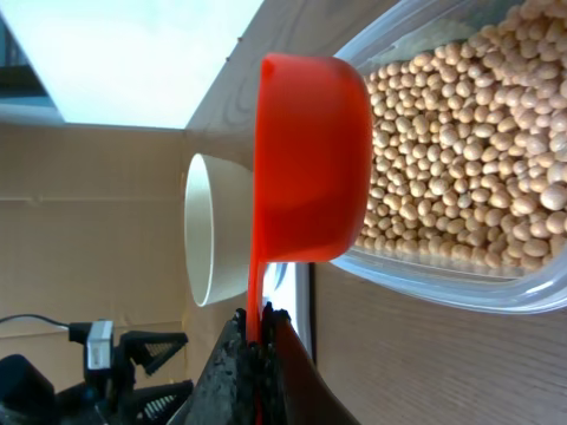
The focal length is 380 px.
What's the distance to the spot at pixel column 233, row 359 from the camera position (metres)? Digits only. 0.075
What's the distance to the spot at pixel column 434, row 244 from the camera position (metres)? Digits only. 0.174
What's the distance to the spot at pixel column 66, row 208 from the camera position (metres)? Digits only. 1.056
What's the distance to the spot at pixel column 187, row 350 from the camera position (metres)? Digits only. 1.151
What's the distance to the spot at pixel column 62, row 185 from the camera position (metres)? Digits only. 1.052
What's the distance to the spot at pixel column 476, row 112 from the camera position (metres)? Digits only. 0.153
